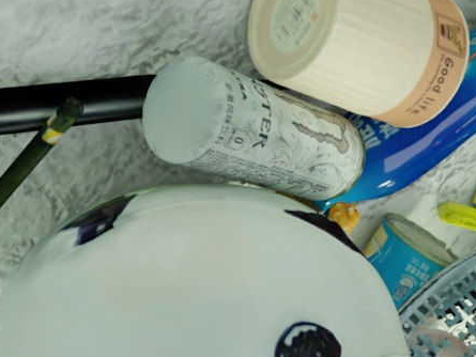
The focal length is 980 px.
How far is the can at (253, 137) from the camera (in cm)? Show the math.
Opposite edges: (144, 99), (364, 156)
True size ≈ 13.2 cm
Apparent size = √((364 − 144)² + (156 − 99)²) = 227 px
Distance from the camera = focal length × true size ÷ apparent size = 980 × 13.2 ÷ 227 = 57.0 cm
